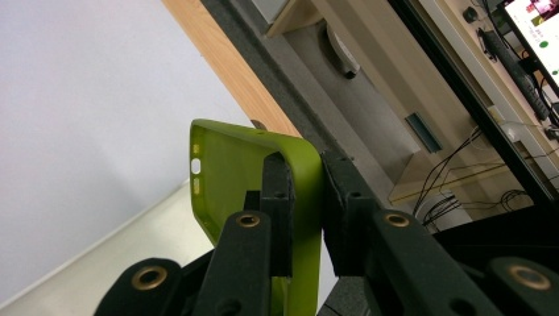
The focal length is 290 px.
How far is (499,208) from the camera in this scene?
1295 mm

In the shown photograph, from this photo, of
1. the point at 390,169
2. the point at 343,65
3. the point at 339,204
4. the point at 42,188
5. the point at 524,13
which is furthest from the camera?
the point at 343,65

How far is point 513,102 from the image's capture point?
1098 millimetres

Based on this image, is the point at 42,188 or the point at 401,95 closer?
the point at 42,188

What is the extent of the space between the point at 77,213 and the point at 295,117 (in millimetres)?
1269

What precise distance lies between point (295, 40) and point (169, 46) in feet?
4.88

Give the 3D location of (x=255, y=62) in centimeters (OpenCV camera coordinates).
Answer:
(-12.3, -49.3, 148.3)

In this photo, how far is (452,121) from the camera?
1263mm

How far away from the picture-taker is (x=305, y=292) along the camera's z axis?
3.71 inches

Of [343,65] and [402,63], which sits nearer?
[402,63]

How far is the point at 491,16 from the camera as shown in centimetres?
134.7

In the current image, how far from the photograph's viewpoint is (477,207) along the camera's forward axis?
1350 mm

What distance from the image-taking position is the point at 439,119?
1290 millimetres

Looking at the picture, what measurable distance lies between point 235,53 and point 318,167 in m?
0.48

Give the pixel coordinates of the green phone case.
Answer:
(227, 171)

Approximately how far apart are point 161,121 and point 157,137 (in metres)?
0.02

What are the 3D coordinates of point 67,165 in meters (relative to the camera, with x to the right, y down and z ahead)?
(-0.214, 0.008, 0.289)

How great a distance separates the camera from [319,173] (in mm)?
93
